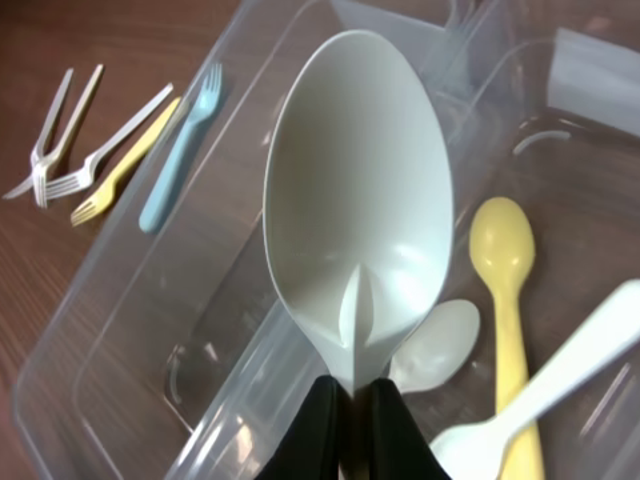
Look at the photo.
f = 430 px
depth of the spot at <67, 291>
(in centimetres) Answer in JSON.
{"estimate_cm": 42}
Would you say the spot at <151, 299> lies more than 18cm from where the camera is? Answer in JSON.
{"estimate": true}
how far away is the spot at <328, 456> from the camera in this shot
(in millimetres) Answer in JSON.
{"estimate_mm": 67}
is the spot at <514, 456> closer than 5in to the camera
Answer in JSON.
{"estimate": false}
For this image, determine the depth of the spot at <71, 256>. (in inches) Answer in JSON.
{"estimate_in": 17}
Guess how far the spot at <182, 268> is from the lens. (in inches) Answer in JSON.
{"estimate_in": 14}
